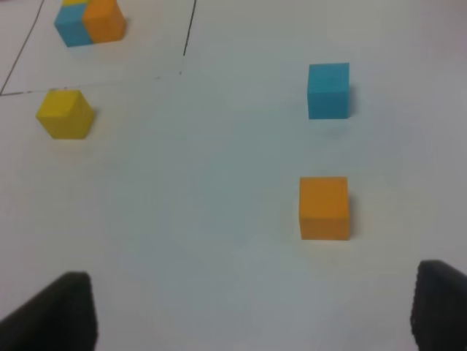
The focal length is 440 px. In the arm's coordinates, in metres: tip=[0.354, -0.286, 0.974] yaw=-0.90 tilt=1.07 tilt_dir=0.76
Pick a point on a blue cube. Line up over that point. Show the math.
Blue cube: at (328, 89)
Spot straight below the gripper: below the image
Offset right in the image ≈ 0.064 m
Offset up in the image ≈ 0.287 m
Image right, in the arm's axes = (cos(yaw), sin(yaw)) = (cos(-0.90), sin(-0.90)) = (0.622, -0.783)
Image up, in the arm's axes = (-sin(yaw), cos(yaw)) = (0.783, 0.622)
Move = offset right × image right + offset up × image up = 0.064 × (0.622, -0.783) + 0.287 × (0.783, 0.622) = (0.265, 0.128) m
Target = tip + move = (0.354, -0.286) + (0.265, 0.128) = (0.619, -0.158) m
Distance to move = √(0.265² + 0.128²) = 0.294 m
Already lined up (within 0.02 m)? 0.294 ≥ 0.02, so no
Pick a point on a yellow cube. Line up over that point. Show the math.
Yellow cube: at (66, 112)
Spot straight below the gripper: below the image
Offset right in the image ≈ -0.216 m
Offset up in the image ≈ 0.308 m
Image right, in the arm's axes = (cos(yaw), sin(yaw)) = (cos(-0.90), sin(-0.90)) = (0.622, -0.783)
Image up, in the arm's axes = (-sin(yaw), cos(yaw)) = (0.783, 0.622)
Move = offset right × image right + offset up × image up = -0.216 × (0.622, -0.783) + 0.308 × (0.783, 0.622) = (0.107, 0.361) m
Target = tip + move = (0.354, -0.286) + (0.107, 0.361) = (0.461, 0.075) m
Distance to move = √(0.107² + 0.361²) = 0.377 m
Already lined up (within 0.02 m)? 0.377 ≥ 0.02, so no
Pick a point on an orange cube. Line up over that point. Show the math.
Orange cube: at (325, 208)
Spot straight below the gripper: below the image
Offset right in the image ≈ 0.043 m
Offset up in the image ≈ 0.152 m
Image right, in the arm's axes = (cos(yaw), sin(yaw)) = (cos(-0.90), sin(-0.90)) = (0.622, -0.783)
Image up, in the arm's axes = (-sin(yaw), cos(yaw)) = (0.783, 0.622)
Move = offset right × image right + offset up × image up = 0.043 × (0.622, -0.783) + 0.152 × (0.783, 0.622) = (0.146, 0.061) m
Target = tip + move = (0.354, -0.286) + (0.146, 0.061) = (0.500, -0.225) m
Distance to move = √(0.146² + 0.061²) = 0.158 m
Already lined up (within 0.02 m)? 0.158 ≥ 0.02, so no
